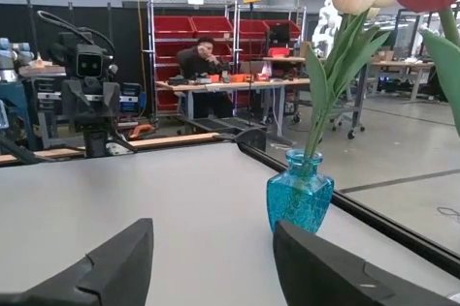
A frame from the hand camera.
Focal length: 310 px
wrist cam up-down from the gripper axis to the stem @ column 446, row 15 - up by 0.073m
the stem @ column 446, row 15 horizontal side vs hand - right
